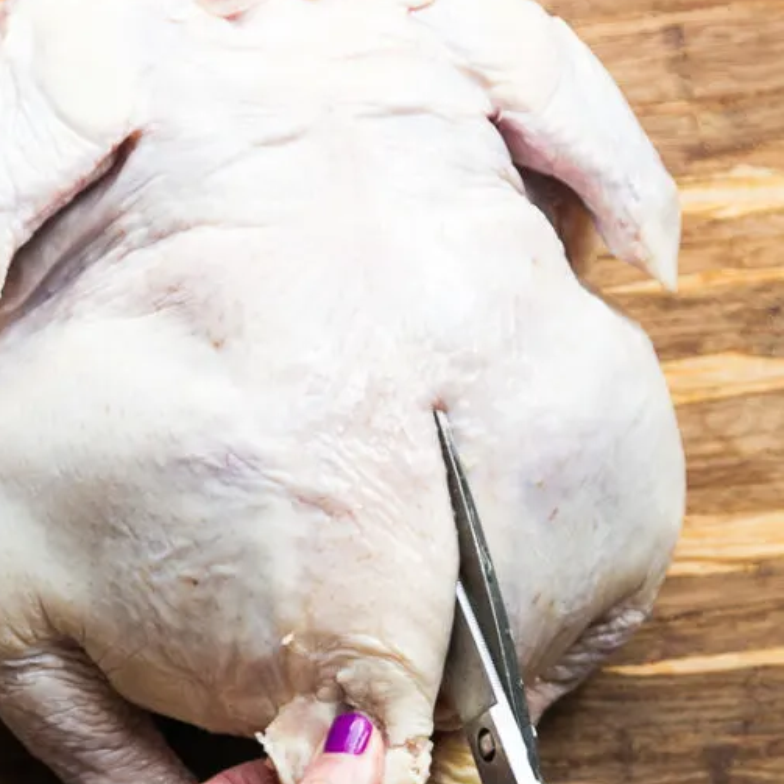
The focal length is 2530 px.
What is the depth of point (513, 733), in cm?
67.5
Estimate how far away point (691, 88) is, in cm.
90.5
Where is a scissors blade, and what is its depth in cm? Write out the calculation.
Position in the image: (482, 608)
Endpoints: (441, 412), (532, 745)
Size in pixels = √((532 − 441)² + (745 − 412)²) = 345 px
Real size ≈ 9.5 cm
Depth = focal length × real size / size in pixels = 2530 × 9.5 / 345 = 69.7 cm
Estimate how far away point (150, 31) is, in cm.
75.2
